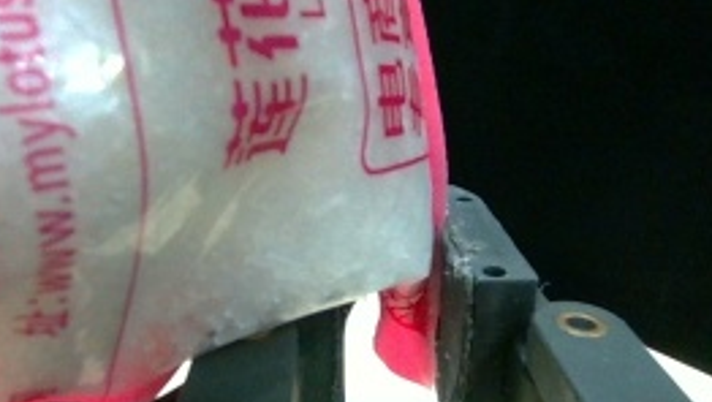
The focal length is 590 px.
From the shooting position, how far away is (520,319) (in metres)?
0.08

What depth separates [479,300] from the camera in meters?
0.08

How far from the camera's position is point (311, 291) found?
2.94 inches

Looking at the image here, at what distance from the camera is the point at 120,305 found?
6.2 cm

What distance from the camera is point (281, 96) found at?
0.07 metres

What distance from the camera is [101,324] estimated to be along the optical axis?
0.06 metres
